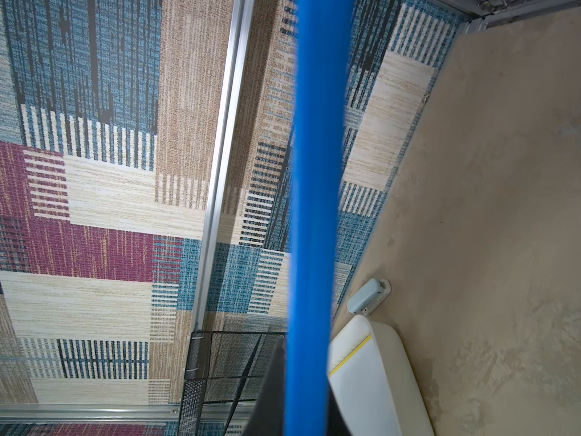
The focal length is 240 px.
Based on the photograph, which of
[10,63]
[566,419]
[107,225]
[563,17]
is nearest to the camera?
[566,419]

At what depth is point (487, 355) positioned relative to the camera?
0.30 meters

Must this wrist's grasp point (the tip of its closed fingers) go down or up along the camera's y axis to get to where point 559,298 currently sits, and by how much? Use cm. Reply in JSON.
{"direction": "down", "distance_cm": 2.7}

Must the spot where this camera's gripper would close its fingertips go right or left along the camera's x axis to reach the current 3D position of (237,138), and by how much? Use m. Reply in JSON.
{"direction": "left", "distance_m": 0.111}

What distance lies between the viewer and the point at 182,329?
70.9 cm

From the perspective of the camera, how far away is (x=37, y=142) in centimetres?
45.7

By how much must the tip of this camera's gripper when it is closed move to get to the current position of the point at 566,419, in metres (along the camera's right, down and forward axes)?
(0.259, 0.128, 0.131)

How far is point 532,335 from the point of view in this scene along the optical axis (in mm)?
261

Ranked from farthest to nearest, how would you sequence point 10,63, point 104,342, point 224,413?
point 224,413 → point 104,342 → point 10,63

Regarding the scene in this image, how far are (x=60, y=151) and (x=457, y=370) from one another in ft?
2.45

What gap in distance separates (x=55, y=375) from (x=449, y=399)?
38.70 inches

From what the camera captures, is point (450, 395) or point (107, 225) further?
point (107, 225)

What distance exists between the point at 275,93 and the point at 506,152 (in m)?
0.38

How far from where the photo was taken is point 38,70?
411 millimetres

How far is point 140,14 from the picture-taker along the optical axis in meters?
0.39

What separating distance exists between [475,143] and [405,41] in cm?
23.4

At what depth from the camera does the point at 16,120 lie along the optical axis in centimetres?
43.7

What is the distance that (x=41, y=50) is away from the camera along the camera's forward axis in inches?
15.75

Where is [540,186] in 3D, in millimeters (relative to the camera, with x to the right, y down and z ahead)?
(289, -34, 275)

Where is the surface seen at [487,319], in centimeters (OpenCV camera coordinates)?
(25.2, 12.0, 30.7)

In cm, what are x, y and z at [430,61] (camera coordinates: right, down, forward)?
(27.7, -28.7, 47.3)

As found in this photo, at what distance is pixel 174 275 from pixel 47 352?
0.41 m

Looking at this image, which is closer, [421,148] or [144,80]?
[144,80]

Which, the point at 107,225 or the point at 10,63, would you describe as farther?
the point at 107,225

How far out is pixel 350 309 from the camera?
544 millimetres

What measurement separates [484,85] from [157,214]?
64.7cm

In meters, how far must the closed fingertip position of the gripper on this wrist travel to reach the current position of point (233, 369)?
0.86
